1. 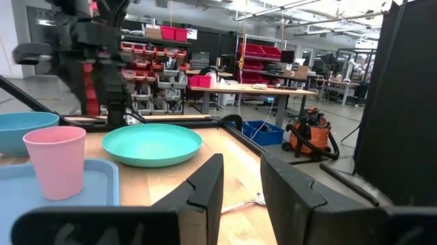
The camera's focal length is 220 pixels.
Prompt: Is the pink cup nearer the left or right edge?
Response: left

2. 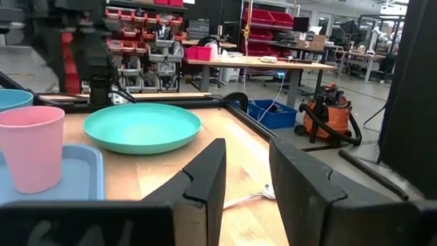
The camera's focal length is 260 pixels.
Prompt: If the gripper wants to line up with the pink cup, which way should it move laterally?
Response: left

